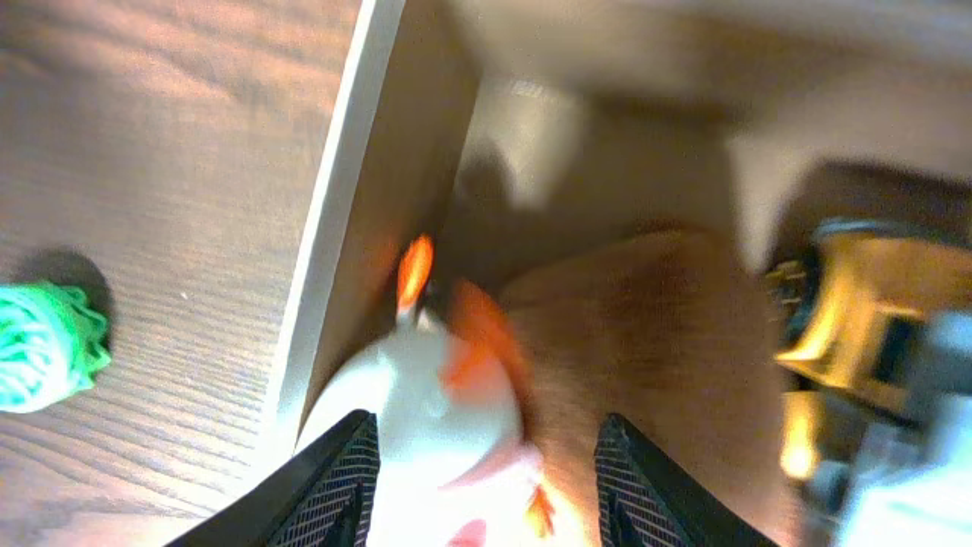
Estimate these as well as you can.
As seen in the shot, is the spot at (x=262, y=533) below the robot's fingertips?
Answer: Yes.
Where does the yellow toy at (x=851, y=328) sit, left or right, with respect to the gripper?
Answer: Right, judging by the image.
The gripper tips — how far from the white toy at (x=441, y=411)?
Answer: That's about 17 mm.
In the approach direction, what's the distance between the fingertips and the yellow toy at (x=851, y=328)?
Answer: That'd be 41 mm.
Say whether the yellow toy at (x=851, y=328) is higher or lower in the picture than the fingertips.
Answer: In the picture, the yellow toy at (x=851, y=328) appears higher than the fingertips.
